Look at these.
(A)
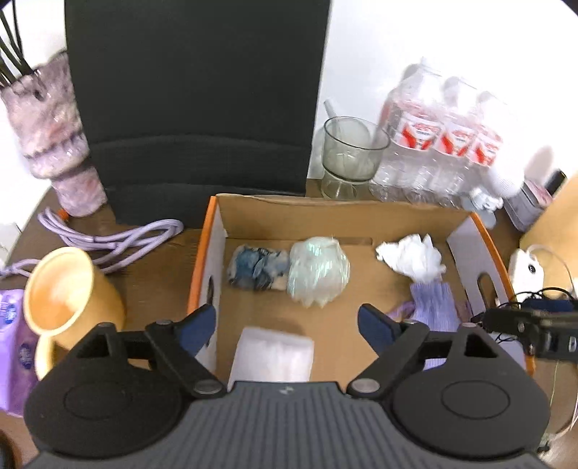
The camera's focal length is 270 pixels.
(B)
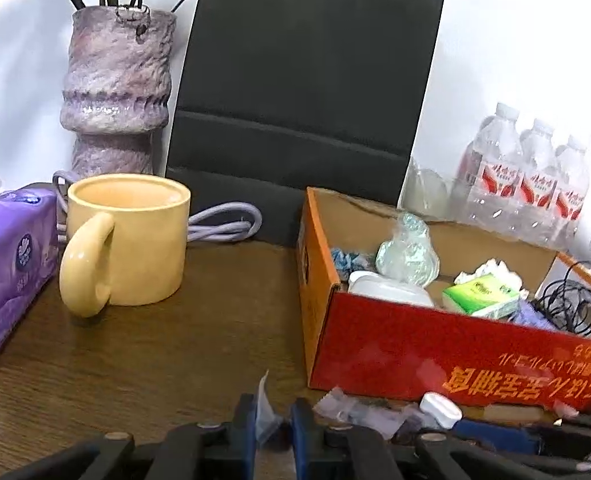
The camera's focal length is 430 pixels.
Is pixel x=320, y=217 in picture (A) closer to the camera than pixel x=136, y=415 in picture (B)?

No.

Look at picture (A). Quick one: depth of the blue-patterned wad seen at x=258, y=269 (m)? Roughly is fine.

0.28

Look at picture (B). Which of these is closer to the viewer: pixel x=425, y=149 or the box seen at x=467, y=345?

box seen at x=467, y=345

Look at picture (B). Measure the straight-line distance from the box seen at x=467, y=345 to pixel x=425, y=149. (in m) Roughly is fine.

0.37

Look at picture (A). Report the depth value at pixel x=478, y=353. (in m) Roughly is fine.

0.07

